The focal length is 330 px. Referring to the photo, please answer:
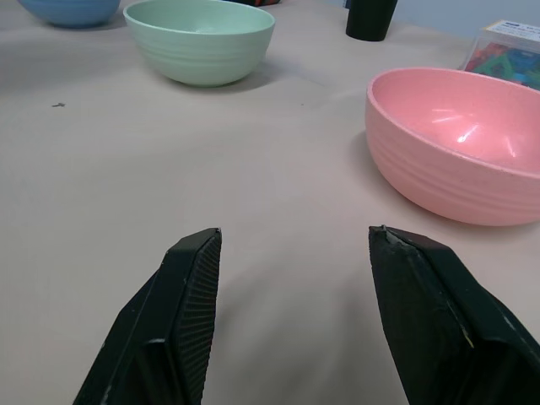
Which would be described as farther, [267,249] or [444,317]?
[267,249]

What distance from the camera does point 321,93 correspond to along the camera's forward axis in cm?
33.5

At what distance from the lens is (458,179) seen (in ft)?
0.504

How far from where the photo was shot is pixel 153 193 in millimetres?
193

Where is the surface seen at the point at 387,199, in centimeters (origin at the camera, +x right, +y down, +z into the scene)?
(7.7, -0.2, 20.9)

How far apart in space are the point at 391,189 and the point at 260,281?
0.385 feet

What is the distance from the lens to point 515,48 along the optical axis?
37.8cm

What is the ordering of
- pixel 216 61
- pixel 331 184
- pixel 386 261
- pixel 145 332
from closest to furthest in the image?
pixel 145 332
pixel 386 261
pixel 331 184
pixel 216 61

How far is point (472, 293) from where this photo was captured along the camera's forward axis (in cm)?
6.3

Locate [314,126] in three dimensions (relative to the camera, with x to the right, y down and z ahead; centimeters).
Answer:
(4.0, -6.3, 27.7)

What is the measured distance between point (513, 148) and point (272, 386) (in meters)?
0.237

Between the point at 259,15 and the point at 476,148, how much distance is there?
0.780ft

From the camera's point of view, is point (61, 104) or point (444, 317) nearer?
point (444, 317)

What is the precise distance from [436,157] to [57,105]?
27.7cm

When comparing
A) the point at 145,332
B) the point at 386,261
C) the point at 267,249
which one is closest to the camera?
the point at 145,332

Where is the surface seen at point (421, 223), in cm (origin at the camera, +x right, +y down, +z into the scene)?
(9.1, 1.2, 19.3)

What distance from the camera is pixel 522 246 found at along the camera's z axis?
185 millimetres

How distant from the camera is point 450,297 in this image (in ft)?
0.204

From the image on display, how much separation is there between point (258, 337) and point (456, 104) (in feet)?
0.725

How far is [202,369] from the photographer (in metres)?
0.074

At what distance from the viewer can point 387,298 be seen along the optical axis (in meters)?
0.086

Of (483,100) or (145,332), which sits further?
(483,100)

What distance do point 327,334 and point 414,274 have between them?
0.233 feet
